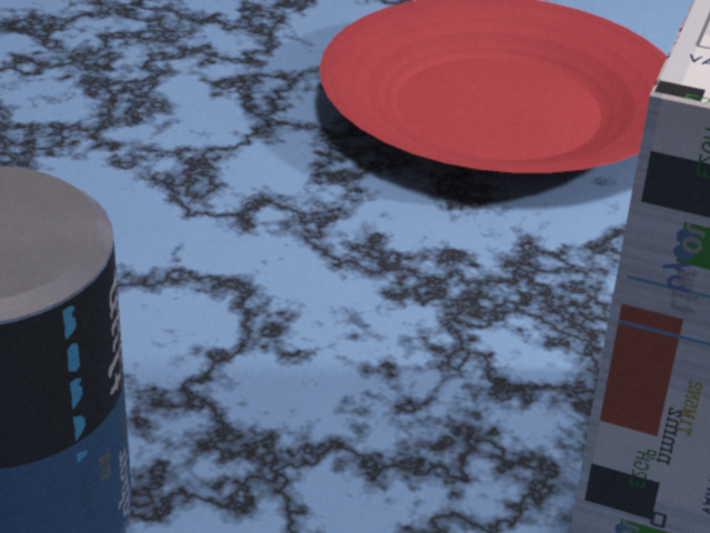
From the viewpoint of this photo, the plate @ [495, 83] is 27.2 in away.
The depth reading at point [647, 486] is 15.3 in.
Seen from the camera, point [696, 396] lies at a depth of 14.5 in.
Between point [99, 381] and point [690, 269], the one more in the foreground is point [690, 269].
